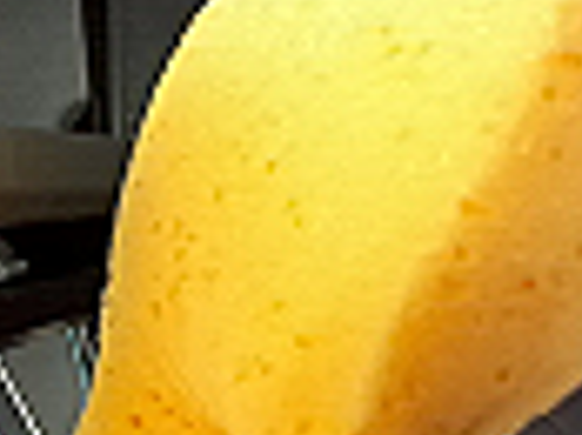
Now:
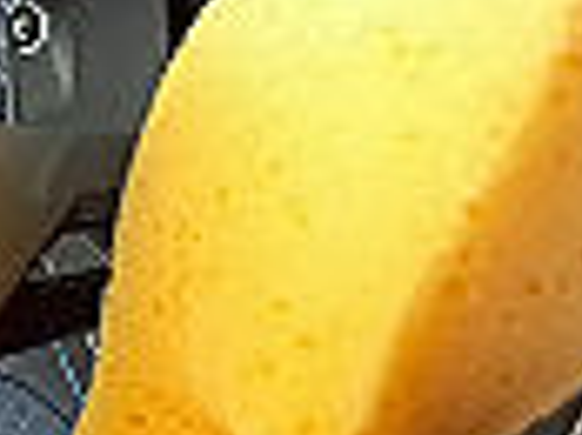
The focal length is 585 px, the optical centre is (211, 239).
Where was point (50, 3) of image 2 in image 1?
out of view
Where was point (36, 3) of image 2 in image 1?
out of view
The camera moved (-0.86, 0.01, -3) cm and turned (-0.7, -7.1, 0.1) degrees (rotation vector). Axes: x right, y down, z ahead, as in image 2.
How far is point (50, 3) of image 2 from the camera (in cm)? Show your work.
Match in image 1: out of view, so can't triangulate
Estimated depth ≈ 62.1 cm
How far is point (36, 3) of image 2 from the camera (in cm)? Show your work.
Match in image 1: out of view, so can't triangulate
Estimated depth ≈ 62.1 cm
